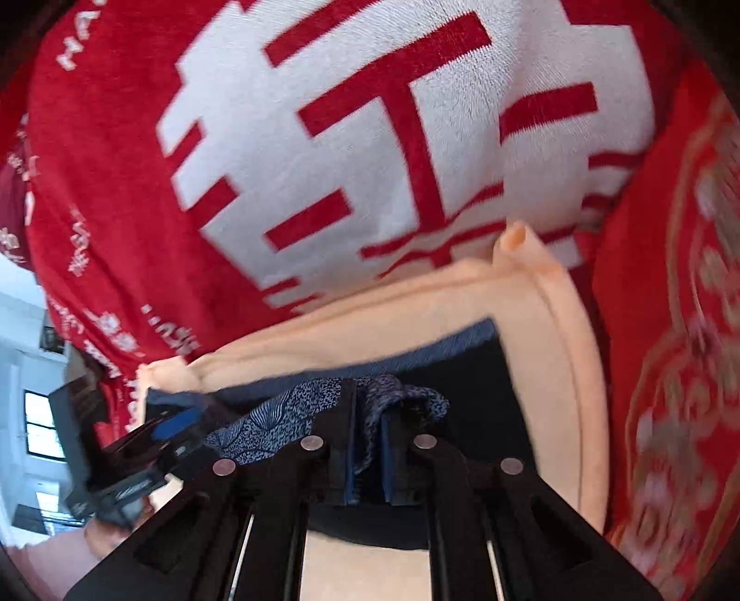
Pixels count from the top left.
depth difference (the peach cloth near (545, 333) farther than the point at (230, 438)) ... 37 millimeters
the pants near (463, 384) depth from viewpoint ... 206 millimeters
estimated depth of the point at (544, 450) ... 159 millimeters
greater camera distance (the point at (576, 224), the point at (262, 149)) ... The point at (576, 224)
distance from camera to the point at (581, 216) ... 164 millimeters
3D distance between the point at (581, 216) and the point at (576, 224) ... 12 millimeters
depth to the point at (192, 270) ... 230 millimeters
